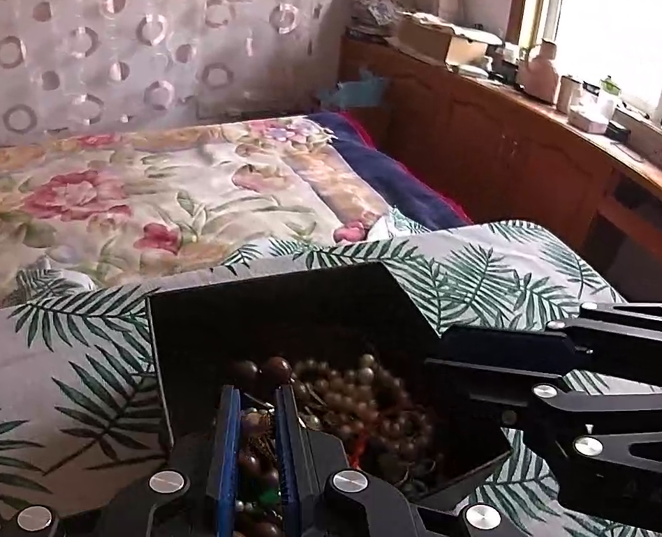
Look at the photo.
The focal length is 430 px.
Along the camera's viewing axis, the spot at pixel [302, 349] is 233 millimetres out.
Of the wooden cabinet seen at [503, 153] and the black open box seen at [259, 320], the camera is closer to the black open box.
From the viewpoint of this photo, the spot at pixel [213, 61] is 1784 millimetres away.
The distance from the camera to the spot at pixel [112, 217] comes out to 811 millimetres.
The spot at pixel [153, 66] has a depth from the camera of 1663 millimetres.
